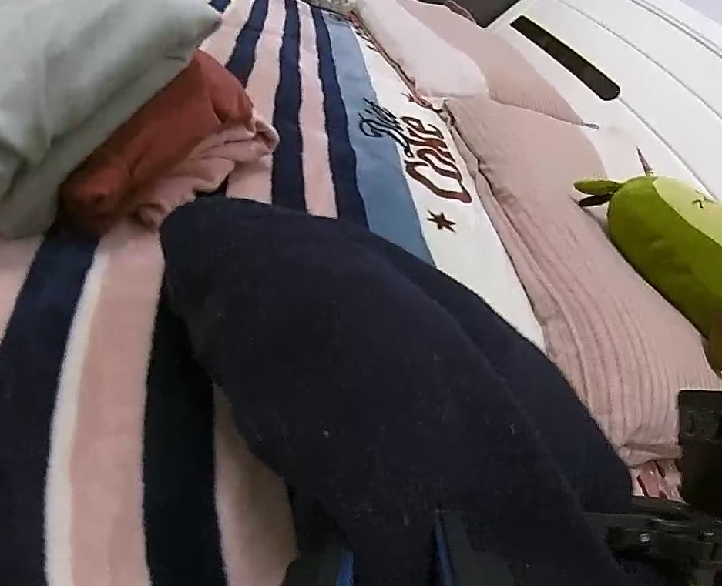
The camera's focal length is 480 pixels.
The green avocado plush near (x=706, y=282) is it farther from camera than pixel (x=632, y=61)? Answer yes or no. No
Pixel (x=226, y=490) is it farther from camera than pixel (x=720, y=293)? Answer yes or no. No
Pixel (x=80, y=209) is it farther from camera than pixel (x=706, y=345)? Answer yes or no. No
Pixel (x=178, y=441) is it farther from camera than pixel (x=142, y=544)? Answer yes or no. Yes
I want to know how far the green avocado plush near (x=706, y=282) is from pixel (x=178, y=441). Approx. 55.3 centimetres
